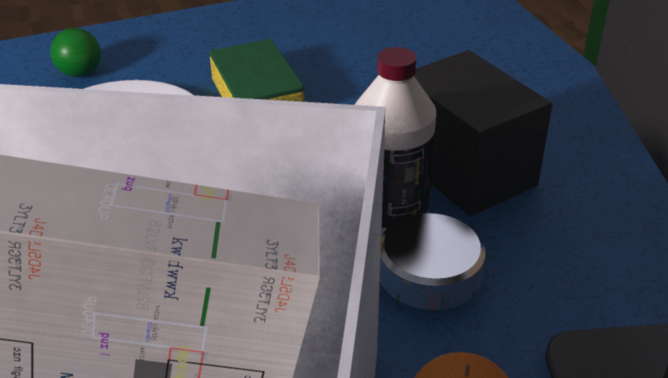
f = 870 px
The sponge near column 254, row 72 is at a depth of 89.8 centimeters.
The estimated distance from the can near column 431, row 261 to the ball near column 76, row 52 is 47.9 centimeters.
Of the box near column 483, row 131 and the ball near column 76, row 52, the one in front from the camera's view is the box.
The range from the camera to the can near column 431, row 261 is 67.4 centimeters.
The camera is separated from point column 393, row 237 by 69.7 centimeters.
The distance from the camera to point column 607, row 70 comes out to 69.6 centimeters.
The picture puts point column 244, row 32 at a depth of 104.2 centimeters.
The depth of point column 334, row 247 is 57.7 centimeters.
